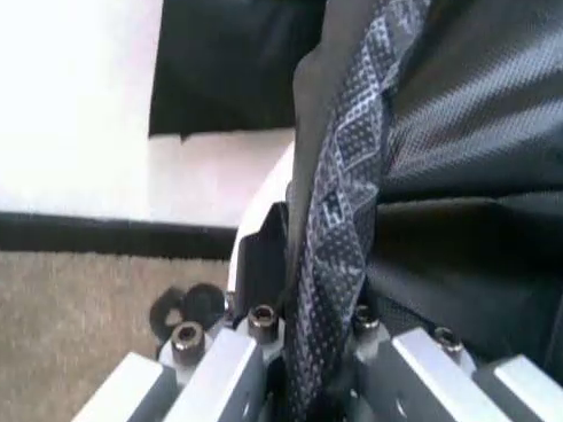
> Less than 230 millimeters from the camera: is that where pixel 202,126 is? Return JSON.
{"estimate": false}
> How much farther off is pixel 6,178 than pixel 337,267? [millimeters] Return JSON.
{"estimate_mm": 317}
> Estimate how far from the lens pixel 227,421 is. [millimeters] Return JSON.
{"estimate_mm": 71}
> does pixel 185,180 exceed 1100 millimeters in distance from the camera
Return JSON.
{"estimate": false}
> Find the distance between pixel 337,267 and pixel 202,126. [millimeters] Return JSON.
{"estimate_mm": 292}
